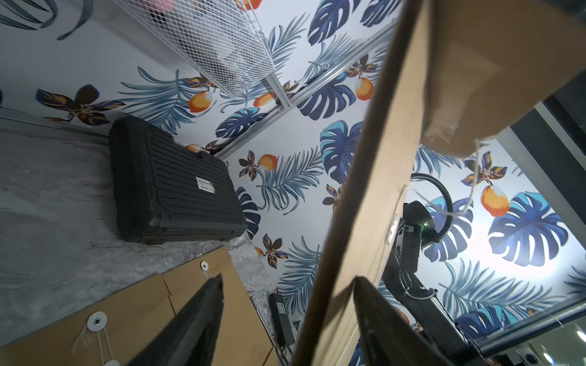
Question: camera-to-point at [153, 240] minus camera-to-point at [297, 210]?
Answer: -17.9 in

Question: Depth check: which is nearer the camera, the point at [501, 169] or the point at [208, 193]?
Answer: The point at [208, 193]

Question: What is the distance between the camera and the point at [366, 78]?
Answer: 33.0 in

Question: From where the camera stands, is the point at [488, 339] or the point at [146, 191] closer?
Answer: The point at [146, 191]

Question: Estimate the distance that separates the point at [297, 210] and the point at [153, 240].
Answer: 21.7 in

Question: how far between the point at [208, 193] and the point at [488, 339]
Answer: 39.6 in

